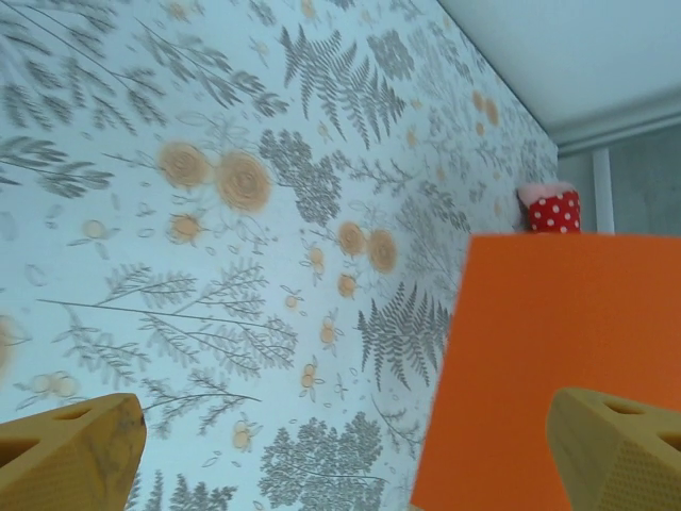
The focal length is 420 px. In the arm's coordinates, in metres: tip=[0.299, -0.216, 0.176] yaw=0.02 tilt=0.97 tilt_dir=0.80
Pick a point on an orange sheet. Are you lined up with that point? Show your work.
Orange sheet: pixel (580, 309)
Going straight down, the gripper lands at: (106, 371)
Error right in the image ≈ 0.226 m
Error up in the image ≈ 0.028 m
Image right, in the arm's axes = (cos(yaw), sin(yaw)) = (cos(0.02), sin(0.02)) = (1.000, 0.020)
Image up, in the arm's axes = (-sin(yaw), cos(yaw)) = (-0.020, 1.000)
Move = error right × image right + error up × image up = 0.226 × (1.000, 0.020) + 0.028 × (-0.020, 1.000) = (0.225, 0.033) m
Target = tip + move = (0.299, -0.216) + (0.225, 0.033) = (0.524, -0.183) m
Distance to move = √(0.225² + 0.033²) = 0.227 m
Lined up (within 0.02 m)? 0.227 ≥ 0.02, so no
